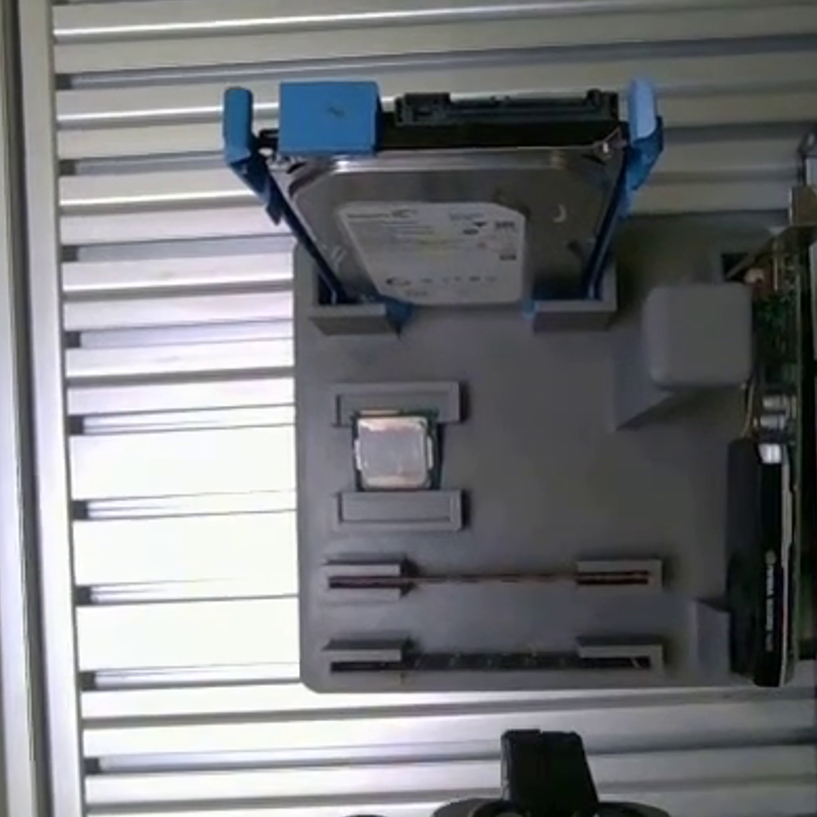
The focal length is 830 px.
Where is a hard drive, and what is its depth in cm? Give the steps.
Position in the image: (430, 200)
Endpoints: (260, 197), (629, 197)
Apparent span = 629 − 260 = 369 px
Actual span ≈ 11.0 cm
Depth = focal length × actual span / apparent span = 830 × 11.0 / 369 = 24.7 cm
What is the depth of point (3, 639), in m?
0.366
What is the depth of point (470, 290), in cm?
33.4
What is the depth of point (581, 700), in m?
0.373
